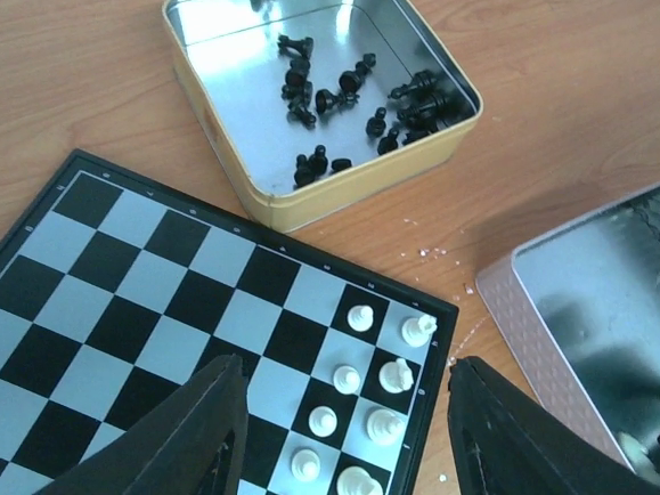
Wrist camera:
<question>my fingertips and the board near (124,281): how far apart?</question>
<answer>It's 0.221 meters.</answer>
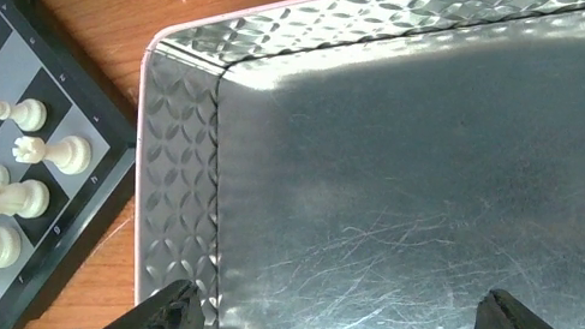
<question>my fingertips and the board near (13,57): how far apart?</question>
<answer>It's 0.235 meters.</answer>
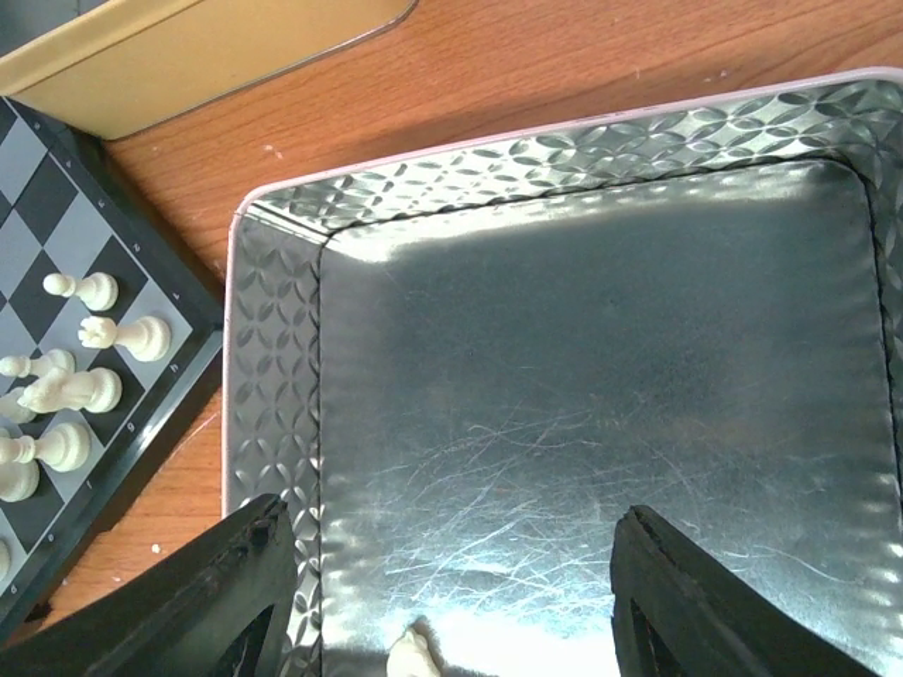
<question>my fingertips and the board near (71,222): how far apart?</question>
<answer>It's 0.238 meters.</answer>
